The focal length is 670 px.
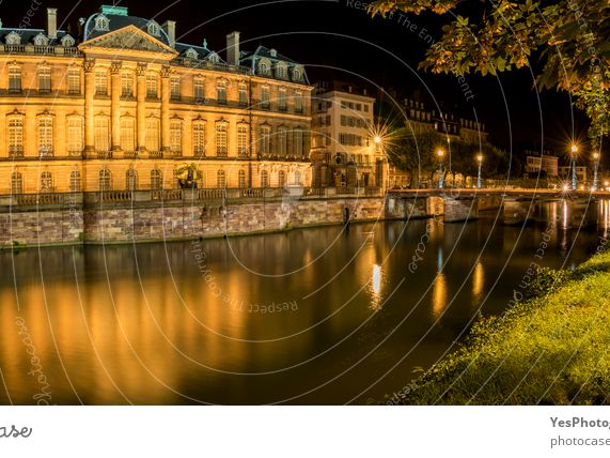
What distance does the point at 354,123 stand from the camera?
79.0 m

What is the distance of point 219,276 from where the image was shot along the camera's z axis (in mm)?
36219

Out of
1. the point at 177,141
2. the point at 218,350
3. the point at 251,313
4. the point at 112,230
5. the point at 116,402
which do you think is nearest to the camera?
the point at 116,402

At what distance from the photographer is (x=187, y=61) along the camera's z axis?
56.6 m

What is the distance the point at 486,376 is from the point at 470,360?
1692 mm

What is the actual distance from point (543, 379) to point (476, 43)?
729cm

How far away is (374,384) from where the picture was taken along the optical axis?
56.5 feet

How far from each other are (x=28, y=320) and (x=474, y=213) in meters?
58.2

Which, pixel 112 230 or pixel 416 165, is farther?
pixel 416 165

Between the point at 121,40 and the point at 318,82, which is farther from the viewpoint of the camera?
the point at 318,82

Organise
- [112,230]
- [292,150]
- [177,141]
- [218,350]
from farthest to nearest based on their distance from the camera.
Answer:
[292,150] → [177,141] → [112,230] → [218,350]

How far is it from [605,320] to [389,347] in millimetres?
6894

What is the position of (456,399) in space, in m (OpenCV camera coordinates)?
(2.85, 3.21, 12.60)

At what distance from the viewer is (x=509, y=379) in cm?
1330

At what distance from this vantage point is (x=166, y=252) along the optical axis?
43873 mm

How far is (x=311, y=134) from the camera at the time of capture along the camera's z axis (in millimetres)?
74596

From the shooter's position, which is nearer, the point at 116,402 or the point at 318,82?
the point at 116,402

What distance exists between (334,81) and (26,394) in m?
66.1

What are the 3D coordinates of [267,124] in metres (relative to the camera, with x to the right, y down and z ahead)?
(-3.61, -10.04, 64.12)

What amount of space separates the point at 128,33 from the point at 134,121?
685cm

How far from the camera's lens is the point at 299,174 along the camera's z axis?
68692mm

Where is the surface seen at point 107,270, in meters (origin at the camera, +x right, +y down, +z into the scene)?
(-11.04, 2.30, 36.96)

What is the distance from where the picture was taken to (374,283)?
109 feet
